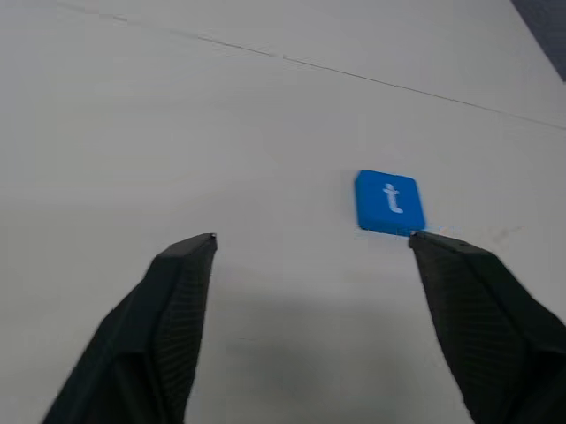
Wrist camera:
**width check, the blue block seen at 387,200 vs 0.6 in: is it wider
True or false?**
True.

